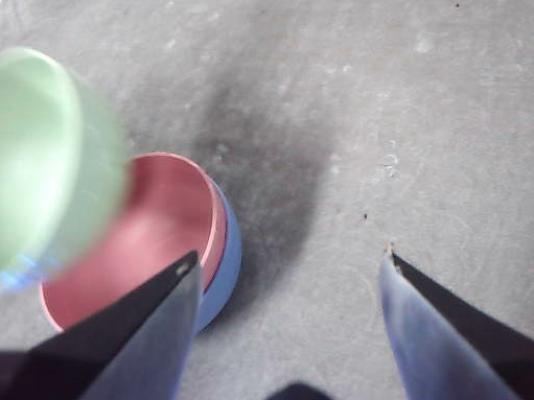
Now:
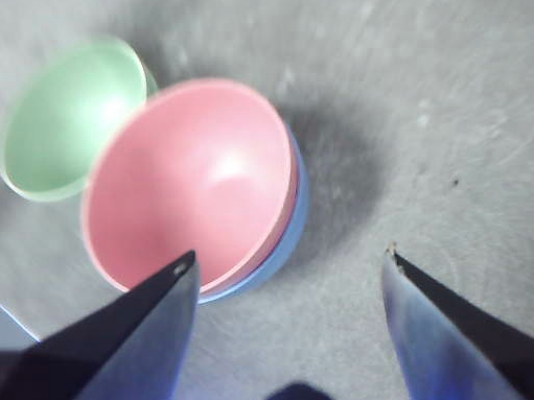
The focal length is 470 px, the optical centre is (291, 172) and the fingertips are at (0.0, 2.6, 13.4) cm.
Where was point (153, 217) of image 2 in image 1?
[102, 286]
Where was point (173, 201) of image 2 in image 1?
[121, 269]
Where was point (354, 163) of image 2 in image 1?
[282, 212]
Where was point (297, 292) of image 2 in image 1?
[241, 334]
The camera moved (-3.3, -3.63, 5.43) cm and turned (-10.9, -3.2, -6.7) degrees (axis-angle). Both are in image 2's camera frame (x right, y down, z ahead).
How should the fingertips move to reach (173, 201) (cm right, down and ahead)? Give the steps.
Match in image 1: (121, 269)
Lens distortion: small
With the camera's turn undone = (121, 269) rotated by (10.9, 3.2, 6.7) degrees = (148, 159)
Parallax in y = 159 - 201 = -42 px
Pixels from centre = 159 - 172 = -13 px
Depth = (focal length * move down - pixels from centre * move ahead) / parallax = (470 * (-3.63) - (-13) * 5.43) / (-42) = (-1706.1 - (-70.59)) / (-42) = -1635.51 / (-42) = 38.9 cm
Right of the camera = (x - centre x) * depth / focal length = (173 - 291) * 38.9 / 470 = -9.8 cm
Down from the camera = (y - centre y) * depth / focal length = (201 - 172) * 38.9 / 470 = 2.4 cm
From the fingertips = (right, down, depth) - fingertips = (-9.8, 2.4, 38.9) - (0.0, 2.6, 13.4) = (-9.8, -0.2, 25.5) cm
Would the fingertips close on that exact spot? no
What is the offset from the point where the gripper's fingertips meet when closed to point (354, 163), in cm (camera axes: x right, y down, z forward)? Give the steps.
Match in image 1: (282, 212)
Lens distortion: small
With the camera's turn undone = (282, 212) rotated by (10.9, 3.2, 6.7) degrees = (309, 123)
Parallax in x = 309 - 354 = -45 px
Pixels from centre = 309 - 291 = 18 px
Depth = (focal length * move right - pixels from centre * move ahead) / parallax = (470 * (-3.3) - 18 * 5.43) / (-45) = (-1551 - 97.74) / (-45) = -1648.74 / (-45) = 36.6 cm
Right of the camera = (x - centre x) * depth / focal length = (354 - 291) * 36.6 / 470 = 4.9 cm
Down from the camera = (y - centre y) * depth / focal length = (163 - 172) * 36.6 / 470 = -0.7 cm
From the fingertips = (right, down, depth) - fingertips = (4.9, -0.7, 36.6) - (0.0, 2.6, 13.4) = (4.9, -3.3, 23.2) cm
Would the fingertips close on that exact spot? no
